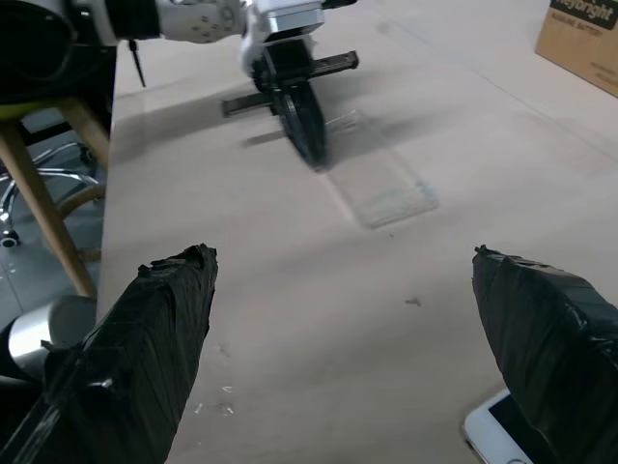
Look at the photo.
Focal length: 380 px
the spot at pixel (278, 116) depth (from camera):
34.9 centimeters
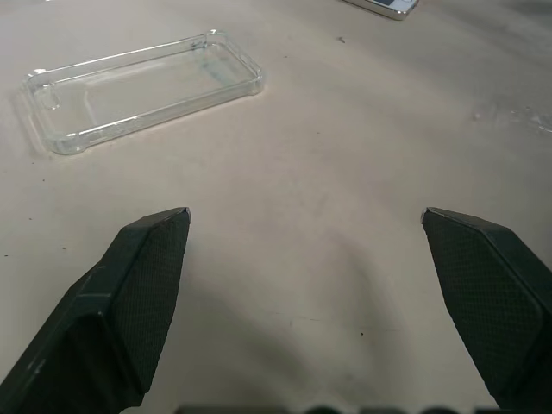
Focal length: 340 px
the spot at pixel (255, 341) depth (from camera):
11.0 centimeters
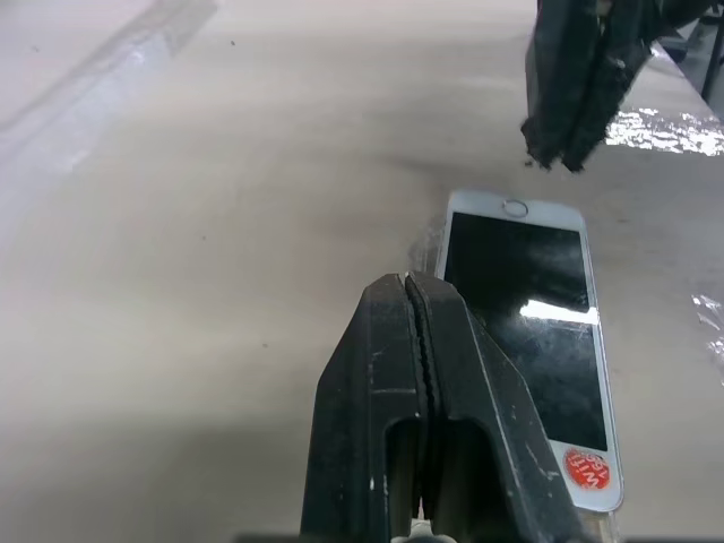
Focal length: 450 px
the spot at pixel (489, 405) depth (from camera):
6.0 centimeters
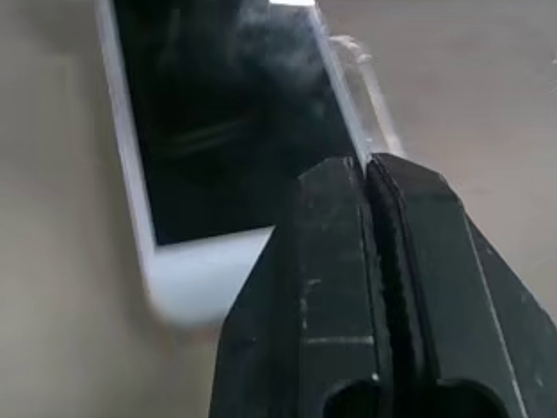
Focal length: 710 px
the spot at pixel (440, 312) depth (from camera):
6.6 centimeters
